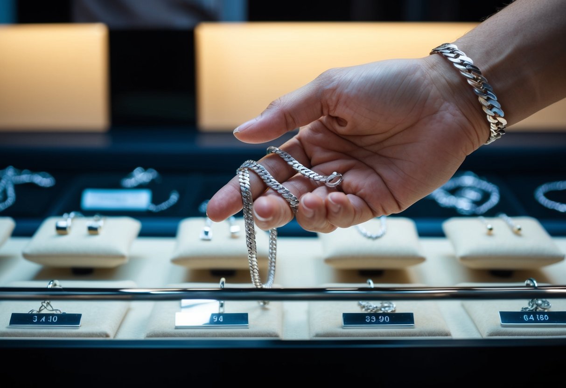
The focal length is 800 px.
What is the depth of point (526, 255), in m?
0.602
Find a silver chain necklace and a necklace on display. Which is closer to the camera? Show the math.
Silver chain necklace: pixel (284, 194), depth ≈ 49.4 cm
Necklace on display: pixel (467, 194), depth ≈ 80.9 cm
Comparison: 49.4 < 80.9
Closer to the camera: silver chain necklace
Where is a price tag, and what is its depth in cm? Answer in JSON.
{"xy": [377, 320], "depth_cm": 52.0}
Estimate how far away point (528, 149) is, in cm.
84.8
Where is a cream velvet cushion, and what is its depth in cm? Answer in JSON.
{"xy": [334, 311], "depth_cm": 52.7}
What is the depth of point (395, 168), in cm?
52.9
